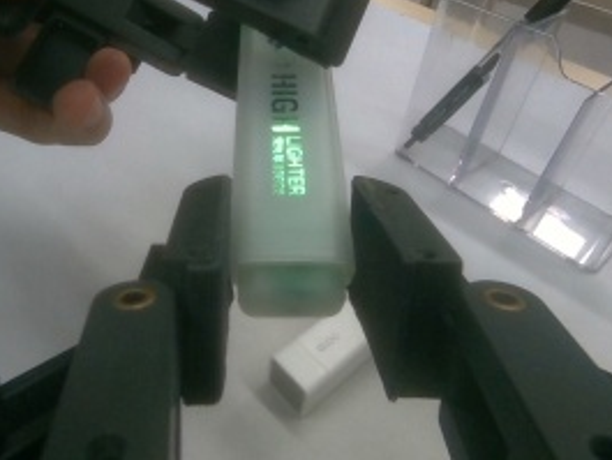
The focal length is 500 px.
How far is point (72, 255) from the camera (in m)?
0.237
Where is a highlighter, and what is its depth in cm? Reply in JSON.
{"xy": [289, 209], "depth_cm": 8.4}
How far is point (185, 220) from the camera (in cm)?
8.3
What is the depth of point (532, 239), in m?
0.267
